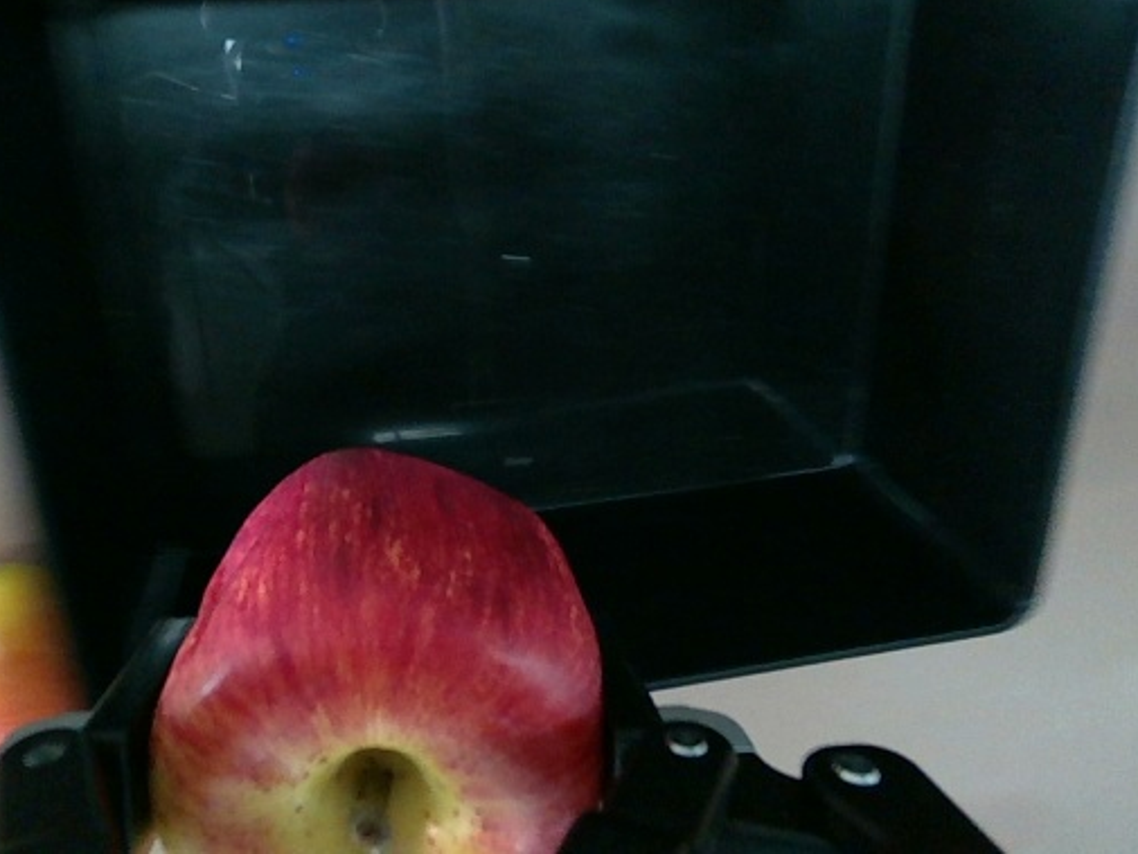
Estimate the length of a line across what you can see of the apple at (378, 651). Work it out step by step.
True span ≈ 6.1 cm
Edges: (176, 651), (600, 651)
Span in pixels = 600 − 176 = 424 px
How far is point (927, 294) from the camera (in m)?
0.338
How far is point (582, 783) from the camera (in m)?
0.118
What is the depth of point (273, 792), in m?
0.113
